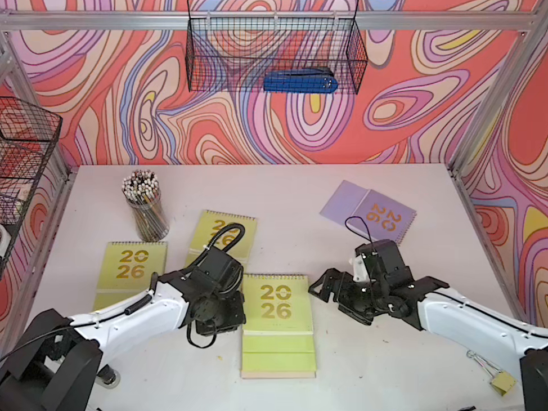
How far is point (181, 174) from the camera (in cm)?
125.8
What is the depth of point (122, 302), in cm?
54.9
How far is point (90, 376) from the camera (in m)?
0.44
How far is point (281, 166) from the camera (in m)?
1.25
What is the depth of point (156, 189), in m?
0.95
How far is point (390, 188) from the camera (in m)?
1.19
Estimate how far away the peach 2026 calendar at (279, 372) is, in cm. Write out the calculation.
Actual size ≈ 15.5 cm
Endpoints: (241, 372), (317, 372)
Size in the image = 317 - 241 = 76 px
Focal length ≈ 410 px
Distance = focal length * actual size / size in the image = 410 * 15.5 / 76 = 83.6 cm
